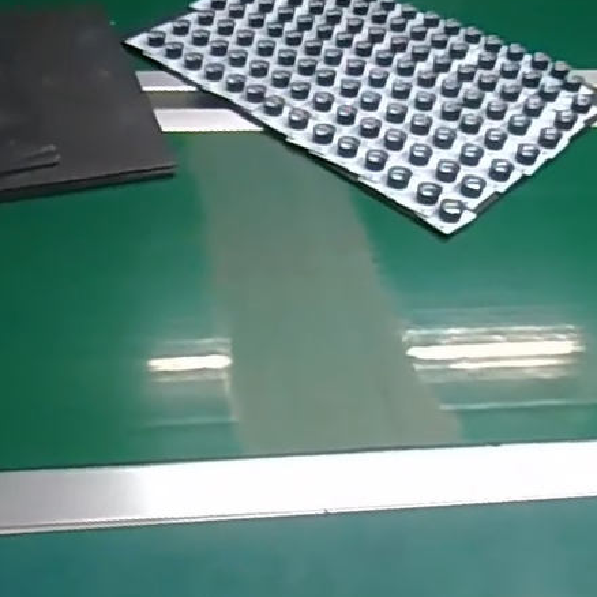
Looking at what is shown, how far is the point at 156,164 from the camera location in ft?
2.50

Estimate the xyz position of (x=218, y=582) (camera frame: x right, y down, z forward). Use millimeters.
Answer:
(-50, 174, 486)

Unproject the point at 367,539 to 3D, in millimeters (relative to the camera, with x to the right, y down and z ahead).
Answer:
(42, 153, 519)

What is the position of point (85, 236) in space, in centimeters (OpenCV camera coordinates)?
(-18.8, -5.5, 67.4)

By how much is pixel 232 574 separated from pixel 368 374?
0.20 metres

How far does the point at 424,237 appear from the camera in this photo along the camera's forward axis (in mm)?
740

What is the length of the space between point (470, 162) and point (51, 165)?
415 millimetres

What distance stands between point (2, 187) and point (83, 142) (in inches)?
3.95

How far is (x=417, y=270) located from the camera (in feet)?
2.34

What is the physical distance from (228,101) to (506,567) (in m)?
0.54

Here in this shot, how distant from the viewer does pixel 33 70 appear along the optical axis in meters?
0.82

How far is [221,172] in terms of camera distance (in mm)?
765

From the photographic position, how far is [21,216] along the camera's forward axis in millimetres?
671

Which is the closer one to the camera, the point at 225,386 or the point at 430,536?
the point at 430,536

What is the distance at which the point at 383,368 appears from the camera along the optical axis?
0.63m

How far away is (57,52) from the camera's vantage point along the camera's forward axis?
86.0 centimetres

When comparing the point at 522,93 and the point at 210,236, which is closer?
the point at 210,236

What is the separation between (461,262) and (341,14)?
427 mm

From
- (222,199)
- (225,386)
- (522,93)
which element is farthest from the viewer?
(522,93)

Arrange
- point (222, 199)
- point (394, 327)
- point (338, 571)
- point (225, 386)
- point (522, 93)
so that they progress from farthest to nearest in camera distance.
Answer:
1. point (522, 93)
2. point (222, 199)
3. point (394, 327)
4. point (225, 386)
5. point (338, 571)

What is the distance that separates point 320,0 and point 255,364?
60.7 cm

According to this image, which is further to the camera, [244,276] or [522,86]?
[522,86]

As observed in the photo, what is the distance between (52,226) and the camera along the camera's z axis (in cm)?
67.3
